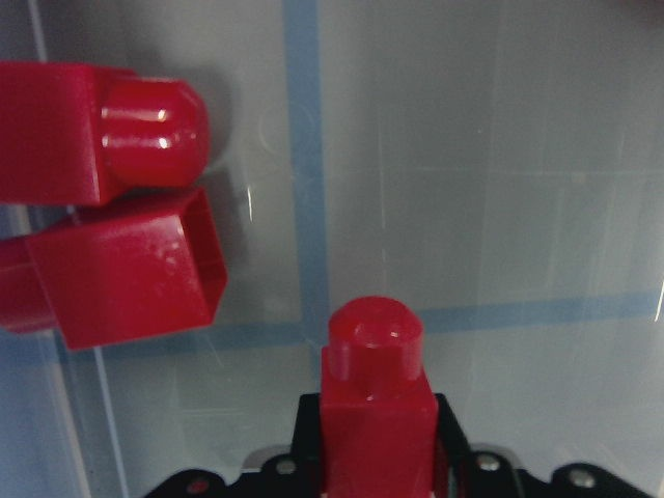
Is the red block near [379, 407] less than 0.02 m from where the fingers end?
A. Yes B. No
B.
